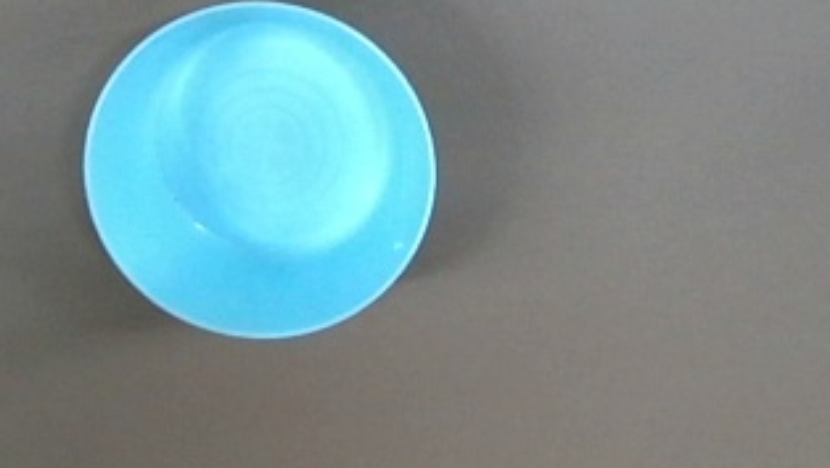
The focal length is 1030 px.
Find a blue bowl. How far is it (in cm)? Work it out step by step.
Position in the image: (260, 141)
Endpoints: (85, 170), (434, 170)
Size in the image = 434 - 85 = 349 px
True size ≈ 12.2 cm
Depth = focal length * true size / size in the image = 1030 * 12.2 / 349 = 36.0 cm
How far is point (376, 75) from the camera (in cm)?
36.2
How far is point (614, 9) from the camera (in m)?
0.38
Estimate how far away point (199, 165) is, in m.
0.40
